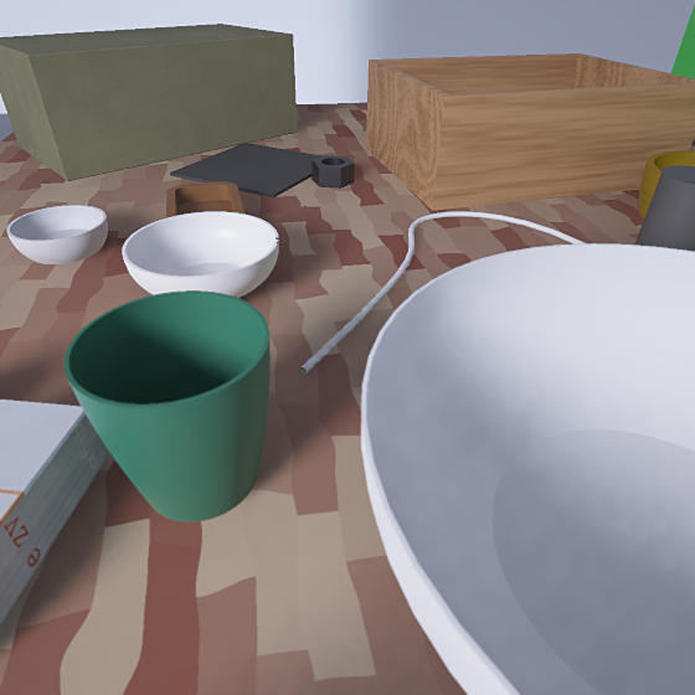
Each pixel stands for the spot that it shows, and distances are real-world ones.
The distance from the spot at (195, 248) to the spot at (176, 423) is 20 cm.
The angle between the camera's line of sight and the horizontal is 37 degrees.
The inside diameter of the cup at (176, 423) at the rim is 6 cm.
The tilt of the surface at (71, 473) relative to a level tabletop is 90 degrees.
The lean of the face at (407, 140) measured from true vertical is 0 degrees.
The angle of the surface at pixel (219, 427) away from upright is 6 degrees.
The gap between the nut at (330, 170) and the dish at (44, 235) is 17 cm.
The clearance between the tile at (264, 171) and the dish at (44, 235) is 11 cm.
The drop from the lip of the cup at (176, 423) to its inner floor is 6 cm.
